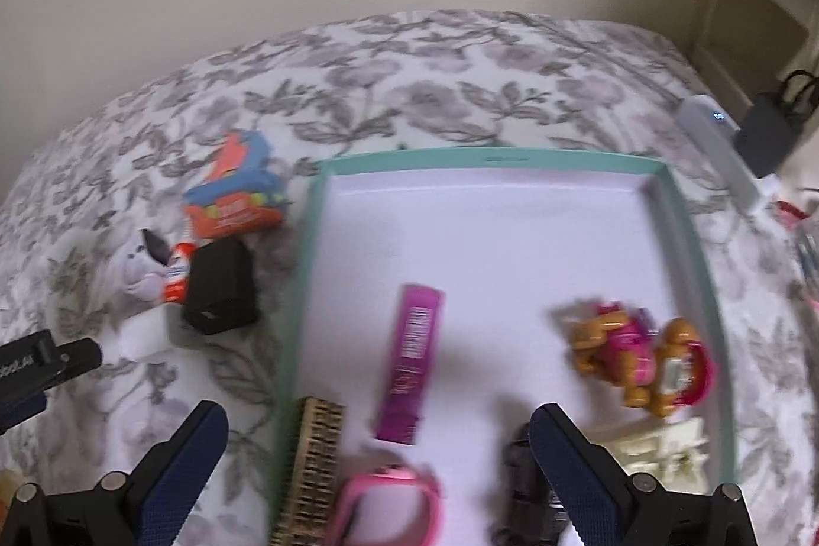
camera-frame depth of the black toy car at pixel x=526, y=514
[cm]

12.6 cm

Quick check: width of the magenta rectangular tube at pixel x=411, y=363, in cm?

2.1 cm

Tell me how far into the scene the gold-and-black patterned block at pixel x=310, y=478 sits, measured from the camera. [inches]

5.8 in

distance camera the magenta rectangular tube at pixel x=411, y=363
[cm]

17.4 cm

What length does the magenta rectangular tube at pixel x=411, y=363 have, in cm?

8.1 cm

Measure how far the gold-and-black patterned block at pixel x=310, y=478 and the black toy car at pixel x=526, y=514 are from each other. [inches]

3.8 in

